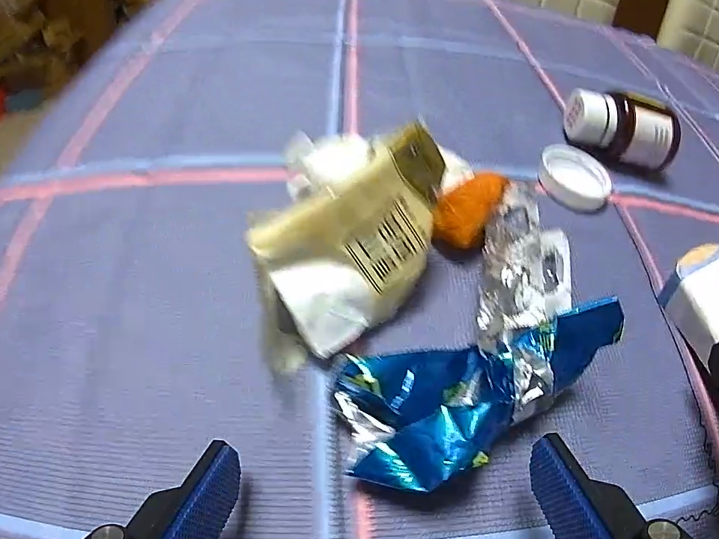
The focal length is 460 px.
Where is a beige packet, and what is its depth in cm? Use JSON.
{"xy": [341, 260], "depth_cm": 14.0}
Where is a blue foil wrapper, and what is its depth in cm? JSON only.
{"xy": [428, 412], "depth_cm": 12.0}
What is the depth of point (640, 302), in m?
0.186
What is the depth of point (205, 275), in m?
0.165
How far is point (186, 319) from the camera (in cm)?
15.4
